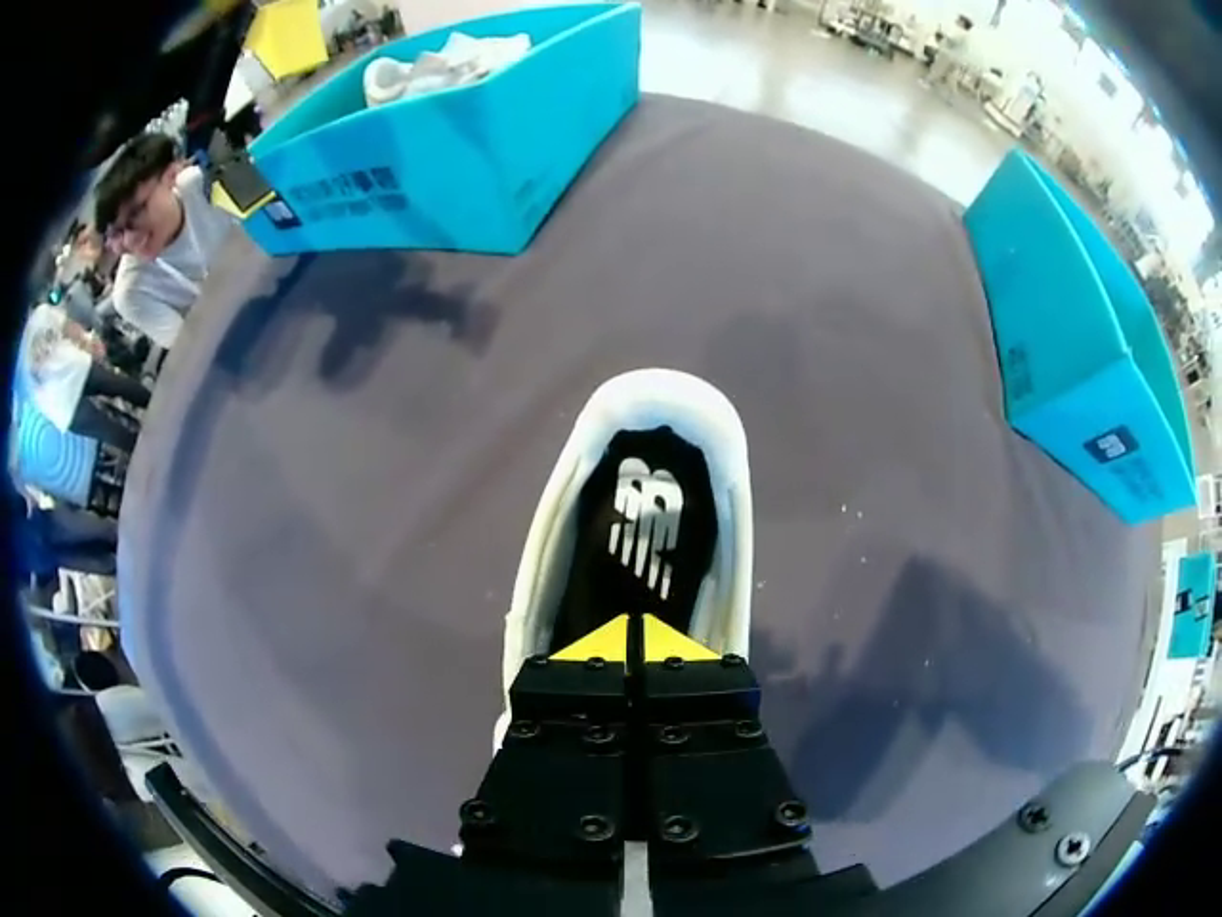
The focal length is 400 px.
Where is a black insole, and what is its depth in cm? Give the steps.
Position in the image: (646, 514)
Edge pixels: (578, 533), (711, 559)
Size in the image = sqrt((711 - 578)^2 + (559 - 533)^2) = 136 px
Physical size ≈ 4.3 cm
Depth = focal length * physical size / size in the image = 400 * 4.3 / 136 = 12.6 cm
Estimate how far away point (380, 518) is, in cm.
20.4
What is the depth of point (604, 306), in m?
0.237
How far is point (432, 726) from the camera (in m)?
0.176
